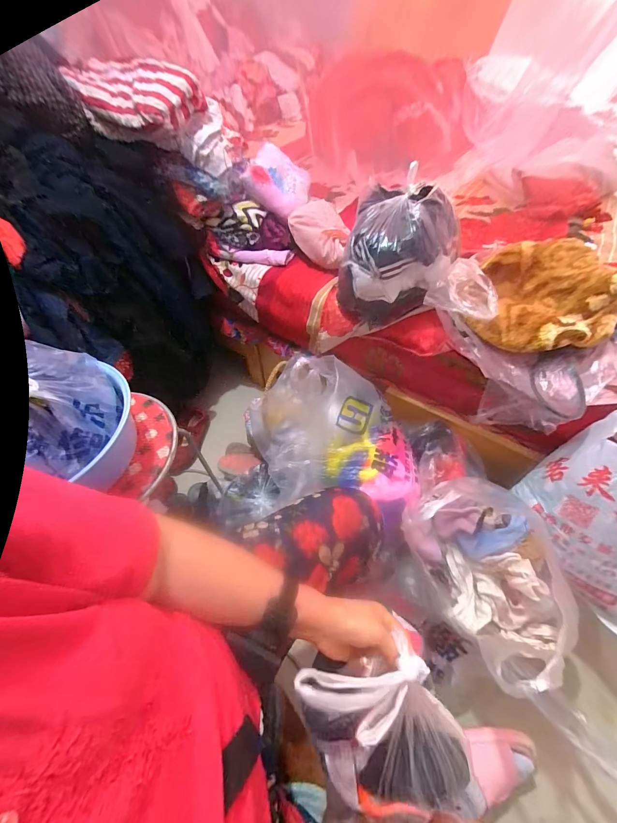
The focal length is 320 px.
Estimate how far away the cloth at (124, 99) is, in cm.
70.4
